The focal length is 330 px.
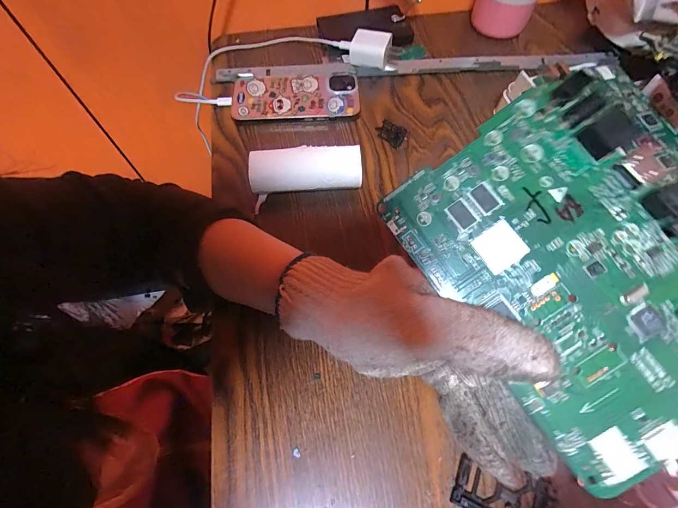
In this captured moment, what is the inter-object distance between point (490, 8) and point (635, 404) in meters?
0.447

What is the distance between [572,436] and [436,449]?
11.0 centimetres

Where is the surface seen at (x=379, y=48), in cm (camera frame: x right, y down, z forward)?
(4.5, -23.2, 37.3)

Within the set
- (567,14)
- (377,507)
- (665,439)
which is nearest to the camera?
(665,439)

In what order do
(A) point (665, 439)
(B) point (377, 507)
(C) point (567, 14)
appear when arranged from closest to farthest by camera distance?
(A) point (665, 439) → (B) point (377, 507) → (C) point (567, 14)

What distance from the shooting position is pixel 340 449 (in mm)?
235

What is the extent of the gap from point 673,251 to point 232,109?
1.270 feet

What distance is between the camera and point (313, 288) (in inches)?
7.41

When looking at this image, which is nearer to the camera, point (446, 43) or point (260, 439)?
point (260, 439)

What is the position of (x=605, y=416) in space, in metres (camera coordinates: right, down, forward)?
(0.117, 0.071, 0.145)

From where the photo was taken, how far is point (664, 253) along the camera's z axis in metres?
0.146

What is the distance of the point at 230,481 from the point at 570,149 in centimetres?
28.3

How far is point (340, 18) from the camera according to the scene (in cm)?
42.9

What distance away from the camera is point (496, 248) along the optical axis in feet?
0.515

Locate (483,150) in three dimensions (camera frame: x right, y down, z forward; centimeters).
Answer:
(7.0, -5.0, 16.1)

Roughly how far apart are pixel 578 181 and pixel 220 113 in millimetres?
358

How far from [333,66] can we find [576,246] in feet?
1.161

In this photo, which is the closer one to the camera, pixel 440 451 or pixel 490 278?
pixel 490 278

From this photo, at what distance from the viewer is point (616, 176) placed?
0.492 ft

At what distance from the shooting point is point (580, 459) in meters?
0.145

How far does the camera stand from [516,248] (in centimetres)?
15.6

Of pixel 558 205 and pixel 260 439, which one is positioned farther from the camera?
pixel 260 439

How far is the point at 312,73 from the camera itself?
388 millimetres
